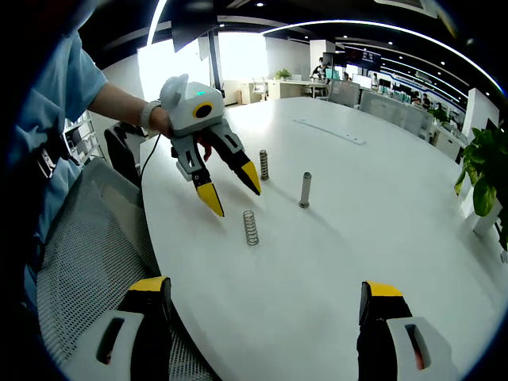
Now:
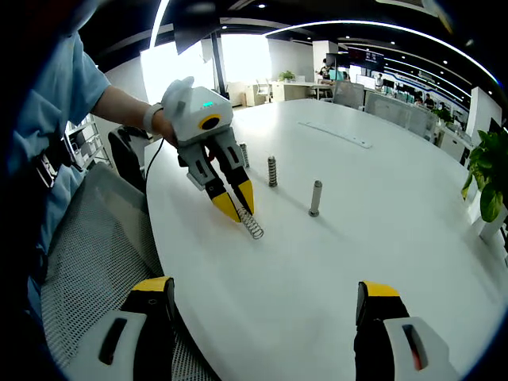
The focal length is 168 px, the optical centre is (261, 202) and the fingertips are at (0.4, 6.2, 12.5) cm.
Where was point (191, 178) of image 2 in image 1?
[180, 168]
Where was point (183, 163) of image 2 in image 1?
[175, 154]
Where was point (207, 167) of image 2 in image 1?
[196, 157]
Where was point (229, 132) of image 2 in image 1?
[223, 123]
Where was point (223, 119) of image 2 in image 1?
[215, 108]
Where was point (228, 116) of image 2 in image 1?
[221, 106]
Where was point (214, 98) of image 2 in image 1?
[207, 89]
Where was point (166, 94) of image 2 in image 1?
[163, 88]
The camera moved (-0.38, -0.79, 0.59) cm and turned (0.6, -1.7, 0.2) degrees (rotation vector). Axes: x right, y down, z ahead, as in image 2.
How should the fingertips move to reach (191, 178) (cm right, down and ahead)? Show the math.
In image 1: (180, 168)
Lens distortion: small
With the camera's turn undone = (180, 168) rotated by (-0.6, 1.7, -0.2) degrees = (186, 171)
Disparity in y = 171 - 178 = -7 px, too small to triangulate
Estimated depth ≈ 20.7 cm
Right of the camera ≈ -9.2 cm
Down from the camera ≈ -3.2 cm
Offset = (right, down, depth) - fingertips = (-9.2, -3.2, 20.7) - (0.4, 6.2, 12.5) = (-9.6, -9.4, 8.2) cm
Between the fingers? no
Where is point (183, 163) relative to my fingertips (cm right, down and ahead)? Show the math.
In image 1: (175, 154)
Lens distortion: too large to triangulate
Estimated depth ≈ 20.7 cm
Right of the camera ≈ -10.6 cm
Down from the camera ≈ -5.3 cm
Offset = (right, down, depth) - fingertips = (-10.6, -5.3, 20.7) - (0.4, 6.2, 12.5) = (-11.0, -11.5, 8.2) cm
Between the fingers? no
